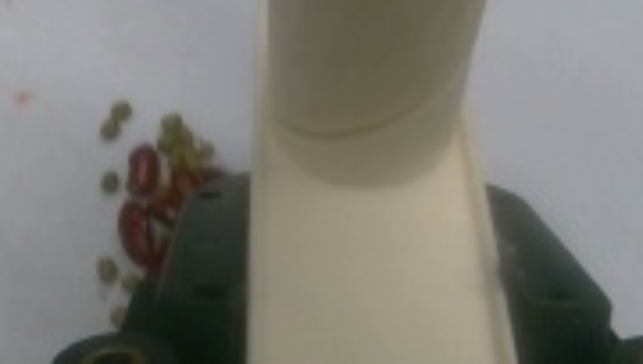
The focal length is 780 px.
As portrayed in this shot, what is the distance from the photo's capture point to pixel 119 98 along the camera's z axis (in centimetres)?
20.1

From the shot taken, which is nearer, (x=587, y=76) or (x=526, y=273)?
(x=526, y=273)

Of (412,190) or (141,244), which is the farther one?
(141,244)

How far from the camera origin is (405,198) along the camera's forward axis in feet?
0.306

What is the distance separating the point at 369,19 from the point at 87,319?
0.110 metres

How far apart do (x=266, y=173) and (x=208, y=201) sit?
0.012 m

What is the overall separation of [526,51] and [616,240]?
6.9 centimetres

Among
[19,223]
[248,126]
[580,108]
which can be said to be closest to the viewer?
[19,223]

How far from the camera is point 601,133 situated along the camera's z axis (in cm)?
23.5

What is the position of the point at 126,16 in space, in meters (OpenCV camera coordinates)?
(-0.055, -0.047, 0.219)

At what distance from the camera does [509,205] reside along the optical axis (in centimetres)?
9.9

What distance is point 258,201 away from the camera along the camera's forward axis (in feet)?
0.305

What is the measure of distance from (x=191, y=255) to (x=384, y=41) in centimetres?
3.2

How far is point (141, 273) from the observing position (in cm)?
17.4

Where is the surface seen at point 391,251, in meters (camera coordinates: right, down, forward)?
(0.008, 0.008, 0.089)

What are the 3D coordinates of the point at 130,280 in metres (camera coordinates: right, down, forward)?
(-0.043, 0.022, 0.171)

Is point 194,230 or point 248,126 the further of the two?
point 248,126

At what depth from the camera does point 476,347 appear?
81mm

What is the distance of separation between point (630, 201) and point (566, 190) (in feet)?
0.064

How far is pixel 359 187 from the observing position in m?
0.094

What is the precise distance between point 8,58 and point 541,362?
167 mm

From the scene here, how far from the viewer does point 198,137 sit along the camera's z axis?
20.0 centimetres

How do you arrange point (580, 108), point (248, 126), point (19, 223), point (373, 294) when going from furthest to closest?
point (580, 108) → point (248, 126) → point (19, 223) → point (373, 294)
